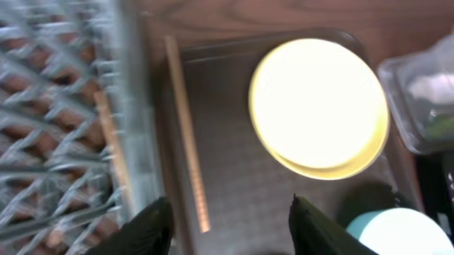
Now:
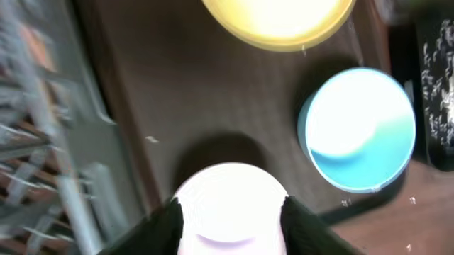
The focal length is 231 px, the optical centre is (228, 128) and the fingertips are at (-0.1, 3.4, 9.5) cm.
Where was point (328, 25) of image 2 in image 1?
[364, 159]
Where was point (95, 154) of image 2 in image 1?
out of view
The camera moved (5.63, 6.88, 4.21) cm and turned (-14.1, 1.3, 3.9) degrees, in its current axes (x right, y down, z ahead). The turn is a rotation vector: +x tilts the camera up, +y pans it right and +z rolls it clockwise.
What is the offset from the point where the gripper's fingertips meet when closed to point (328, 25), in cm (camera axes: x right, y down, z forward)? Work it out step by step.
In image 1: (364, 159)
Lens distortion: small
Corrected for the turn = (364, 159) rotated by (14.1, -1.3, -3.9) degrees = (357, 93)
Parallax in y = 93 − 25 = 68 px
Pixels from centre = 93 − 128 = -35 px
Depth = (focal length × move down − pixels from centre × move ahead) / parallax = (231 × 6.88 − (-35) × 4.21) / 68 = (1589.28 − (-147.35)) / 68 = 1736.63 / 68 = 25.5 cm
Right of the camera ≈ 11.2 cm
Down from the camera ≈ -11.6 cm
Offset = (right, down, depth) − fingertips = (11.2, -11.6, 25.5) − (-0.1, 3.4, 9.5) = (11.3, -15.0, 16.0) cm
Would the fingertips close on that exact spot? no
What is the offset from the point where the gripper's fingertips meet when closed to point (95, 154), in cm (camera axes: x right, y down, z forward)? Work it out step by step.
In image 1: out of view, so can't triangulate
Depth ≈ 18.6 cm
Right of the camera = (x − centre x) × depth / focal length = (95 − 228) × 18.6 / 231 = -10.7 cm
Down from the camera = (y − centre y) × depth / focal length = (154 − 128) × 18.6 / 231 = 2.1 cm
Offset = (right, down, depth) − fingertips = (-10.7, 2.1, 18.6) − (-0.1, 3.4, 9.5) = (-10.6, -1.3, 9.1) cm
Would the fingertips close on that exact spot? no
